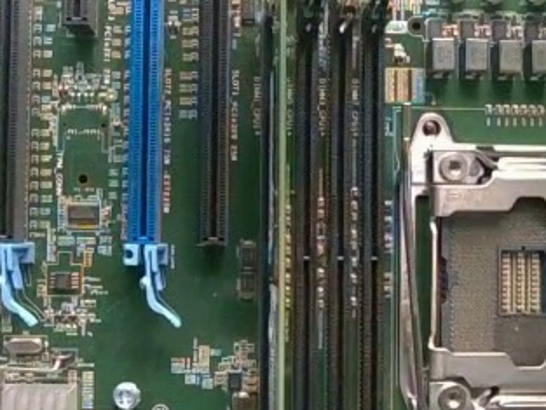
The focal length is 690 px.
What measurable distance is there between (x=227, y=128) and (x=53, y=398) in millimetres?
96

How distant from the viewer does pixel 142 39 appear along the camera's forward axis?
0.20 metres

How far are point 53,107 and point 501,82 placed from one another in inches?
5.53

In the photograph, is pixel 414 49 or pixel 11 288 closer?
pixel 11 288

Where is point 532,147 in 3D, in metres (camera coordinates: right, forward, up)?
(0.081, 0.218, 0.018)

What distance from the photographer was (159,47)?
8.18 inches

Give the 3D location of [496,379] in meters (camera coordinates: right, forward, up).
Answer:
(0.068, 0.210, -0.053)

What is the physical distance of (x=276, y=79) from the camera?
196 millimetres

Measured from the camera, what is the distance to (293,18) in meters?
0.21

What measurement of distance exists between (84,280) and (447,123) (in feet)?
0.40

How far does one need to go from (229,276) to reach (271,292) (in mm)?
18

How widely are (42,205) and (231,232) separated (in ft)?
0.19

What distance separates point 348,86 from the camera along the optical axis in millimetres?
214

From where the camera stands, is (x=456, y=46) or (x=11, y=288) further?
(x=456, y=46)

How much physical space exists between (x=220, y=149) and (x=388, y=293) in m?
0.07

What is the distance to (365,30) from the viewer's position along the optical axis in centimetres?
21.4

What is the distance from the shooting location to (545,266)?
0.22 meters

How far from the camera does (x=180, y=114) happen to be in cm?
21.3

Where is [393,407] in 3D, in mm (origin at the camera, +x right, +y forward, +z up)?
(37, 211, -62)

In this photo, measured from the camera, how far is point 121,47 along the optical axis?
213 mm
